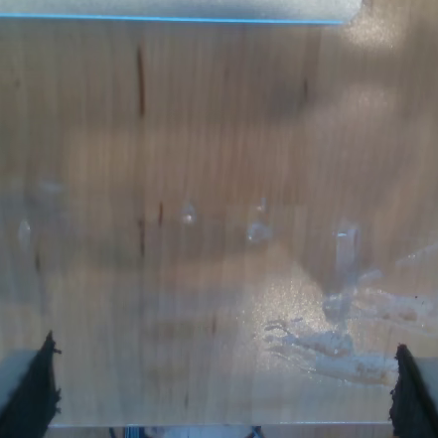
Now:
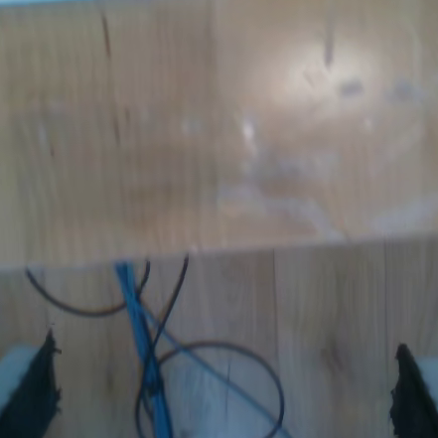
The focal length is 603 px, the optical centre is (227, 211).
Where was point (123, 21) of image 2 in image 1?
[172, 62]
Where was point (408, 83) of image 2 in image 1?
out of view
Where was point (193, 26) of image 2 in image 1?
[283, 80]
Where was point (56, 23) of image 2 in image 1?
[59, 55]
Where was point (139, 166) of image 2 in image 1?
[171, 286]
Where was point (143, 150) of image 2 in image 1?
[180, 263]
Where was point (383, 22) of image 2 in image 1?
out of view
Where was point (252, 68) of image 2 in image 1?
[368, 153]
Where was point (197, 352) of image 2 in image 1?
hidden
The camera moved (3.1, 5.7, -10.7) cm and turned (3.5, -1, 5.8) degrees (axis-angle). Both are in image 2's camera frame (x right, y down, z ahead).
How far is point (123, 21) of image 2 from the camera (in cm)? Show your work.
Match in image 1: (172, 62)
Lens distortion: small
With the camera's turn undone = (172, 62) rotated by (-3.5, 1, -5.8) degrees = (171, 106)
Shift in y = 106 − 21 = 85 px
Pixels from centre = 106 − 211 = -105 px
Depth = (focal length × move down − pixels from centre × move ahead) / shift = (603 × 5.7 − (-105) × (-10.7)) / 85 = (3437.1 − 1123.5) / 85 = 2313.6 / 85 = 27.2 cm
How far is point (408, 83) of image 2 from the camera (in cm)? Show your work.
Match in image 1: out of view, so can't triangulate
Depth ≈ 28.7 cm
